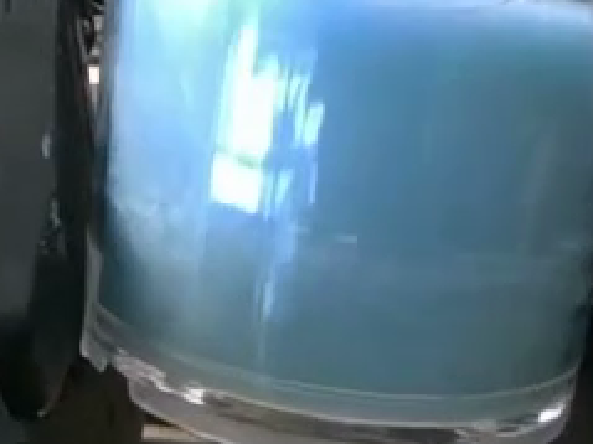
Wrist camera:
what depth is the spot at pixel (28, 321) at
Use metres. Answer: 0.066 metres
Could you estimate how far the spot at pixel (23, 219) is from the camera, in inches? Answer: 2.8 inches
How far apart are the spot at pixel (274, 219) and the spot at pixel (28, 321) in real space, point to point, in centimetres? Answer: 2.2 centimetres
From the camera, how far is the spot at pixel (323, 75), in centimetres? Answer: 6.2 centimetres
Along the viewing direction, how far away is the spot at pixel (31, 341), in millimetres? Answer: 66 millimetres
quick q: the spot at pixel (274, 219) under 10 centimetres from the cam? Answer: Yes
